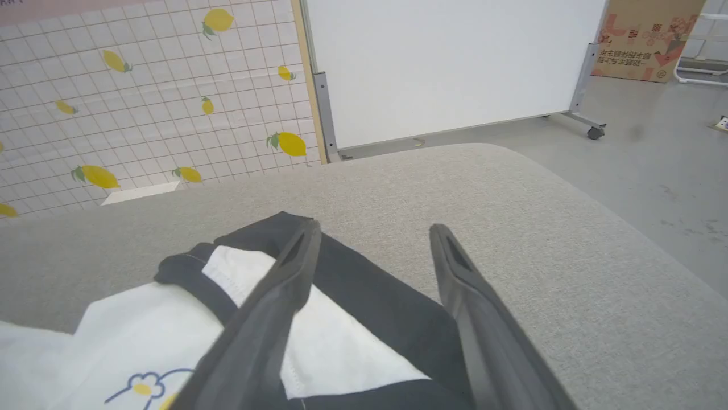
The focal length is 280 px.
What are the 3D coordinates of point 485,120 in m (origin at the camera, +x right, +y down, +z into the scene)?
(0.529, -0.365, 1.215)

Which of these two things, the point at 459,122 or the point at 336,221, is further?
the point at 459,122

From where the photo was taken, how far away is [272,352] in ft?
0.229

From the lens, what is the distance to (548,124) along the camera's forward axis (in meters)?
1.364

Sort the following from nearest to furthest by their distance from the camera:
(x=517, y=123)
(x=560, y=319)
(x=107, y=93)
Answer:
(x=560, y=319) < (x=107, y=93) < (x=517, y=123)

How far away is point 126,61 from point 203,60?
0.608ft

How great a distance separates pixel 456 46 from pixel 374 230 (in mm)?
987

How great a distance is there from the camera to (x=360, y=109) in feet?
3.496

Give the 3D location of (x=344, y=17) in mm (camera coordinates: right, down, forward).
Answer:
(-63, -597, 883)

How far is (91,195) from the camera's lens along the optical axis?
844 mm

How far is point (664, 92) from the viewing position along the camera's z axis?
1574mm

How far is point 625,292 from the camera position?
22.5 centimetres

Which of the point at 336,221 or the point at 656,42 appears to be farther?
the point at 656,42

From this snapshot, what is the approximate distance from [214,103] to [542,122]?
1.463 metres

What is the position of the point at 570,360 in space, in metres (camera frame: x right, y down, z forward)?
(0.141, 0.106, 0.186)

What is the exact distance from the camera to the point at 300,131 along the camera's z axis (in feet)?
2.884

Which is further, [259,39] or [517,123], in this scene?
[517,123]

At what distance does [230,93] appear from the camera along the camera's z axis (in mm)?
777

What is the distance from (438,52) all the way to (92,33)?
100.3 cm

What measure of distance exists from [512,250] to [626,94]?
2.061 metres

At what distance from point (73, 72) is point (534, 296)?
1.054 metres

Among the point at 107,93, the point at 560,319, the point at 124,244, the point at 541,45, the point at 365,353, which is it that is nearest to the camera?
the point at 365,353

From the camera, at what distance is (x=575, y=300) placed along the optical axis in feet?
0.728
